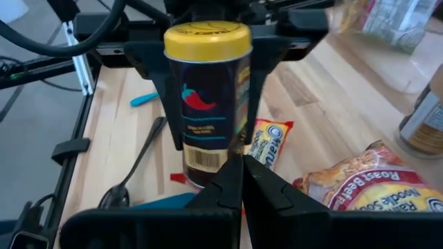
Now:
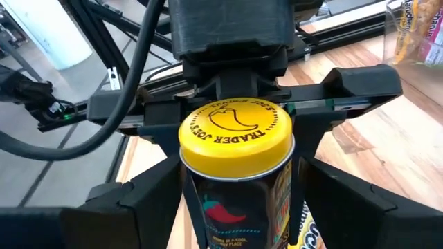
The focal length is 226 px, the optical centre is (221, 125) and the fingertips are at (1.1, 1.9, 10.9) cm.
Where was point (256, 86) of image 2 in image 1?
[224, 16]
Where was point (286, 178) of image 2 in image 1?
[245, 82]
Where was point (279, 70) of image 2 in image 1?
[241, 6]
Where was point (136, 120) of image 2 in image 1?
[116, 46]
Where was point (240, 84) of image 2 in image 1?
[212, 12]
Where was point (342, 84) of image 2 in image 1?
[288, 18]
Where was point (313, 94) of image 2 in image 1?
[269, 32]
